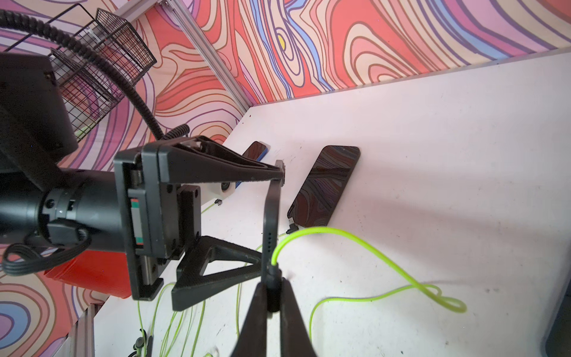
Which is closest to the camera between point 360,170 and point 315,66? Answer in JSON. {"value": "point 360,170"}
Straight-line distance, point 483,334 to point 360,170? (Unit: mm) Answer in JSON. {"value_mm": 203}
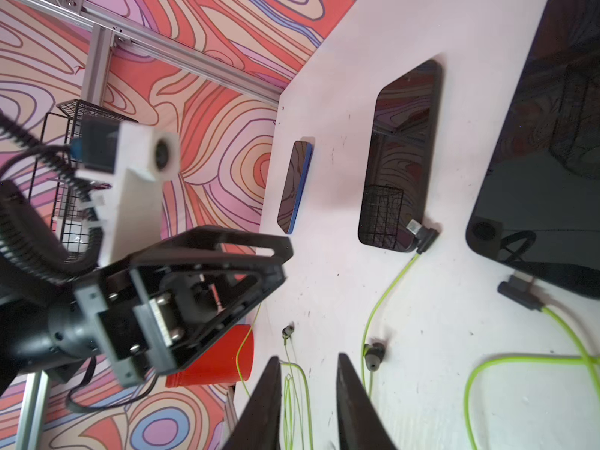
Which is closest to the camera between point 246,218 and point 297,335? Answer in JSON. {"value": "point 297,335"}
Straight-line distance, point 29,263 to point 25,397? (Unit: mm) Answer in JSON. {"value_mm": 536}
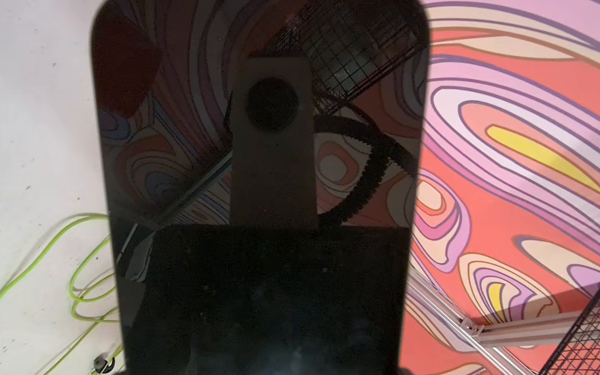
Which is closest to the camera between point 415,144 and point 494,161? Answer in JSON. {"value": "point 415,144"}
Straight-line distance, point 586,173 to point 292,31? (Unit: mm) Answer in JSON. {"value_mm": 492}
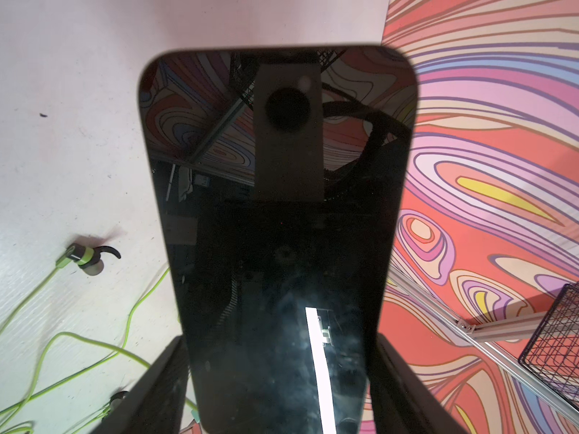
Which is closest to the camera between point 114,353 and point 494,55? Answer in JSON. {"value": "point 114,353"}
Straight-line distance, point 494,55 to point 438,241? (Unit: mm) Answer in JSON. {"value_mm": 397}
